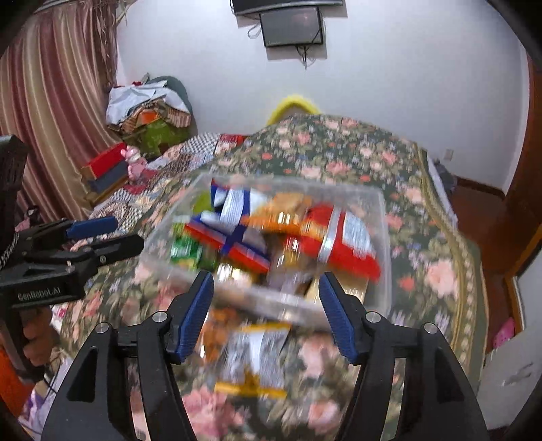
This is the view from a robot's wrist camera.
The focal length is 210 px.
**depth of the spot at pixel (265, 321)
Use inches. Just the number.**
8.3

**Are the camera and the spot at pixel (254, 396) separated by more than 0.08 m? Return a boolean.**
true

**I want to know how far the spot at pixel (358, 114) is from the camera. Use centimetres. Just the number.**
123.9

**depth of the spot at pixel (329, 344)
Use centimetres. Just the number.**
18.6

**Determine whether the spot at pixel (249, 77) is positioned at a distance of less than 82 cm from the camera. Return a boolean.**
false

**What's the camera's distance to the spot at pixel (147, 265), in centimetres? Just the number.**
20.5

